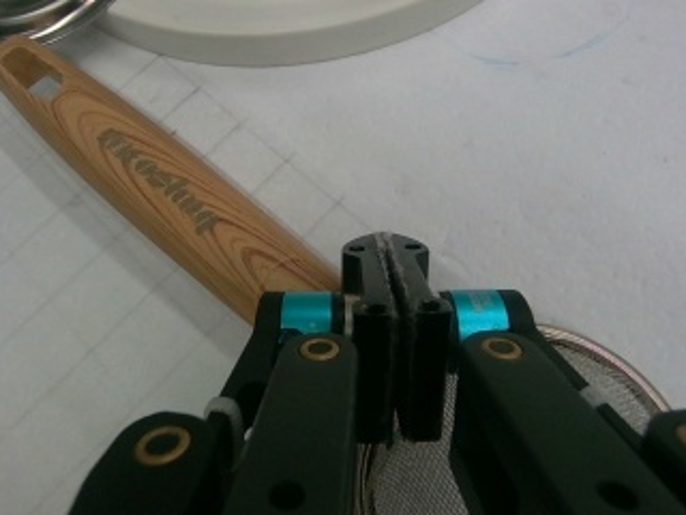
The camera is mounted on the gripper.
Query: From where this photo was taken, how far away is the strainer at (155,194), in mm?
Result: About 114 mm
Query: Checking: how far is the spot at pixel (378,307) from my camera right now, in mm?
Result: About 77 mm
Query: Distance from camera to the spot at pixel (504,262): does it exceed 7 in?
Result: Nope
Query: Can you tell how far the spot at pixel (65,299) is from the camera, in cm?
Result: About 12.2 cm
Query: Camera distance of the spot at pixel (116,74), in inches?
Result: About 5.7 in
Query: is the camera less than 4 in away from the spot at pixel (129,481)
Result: Yep
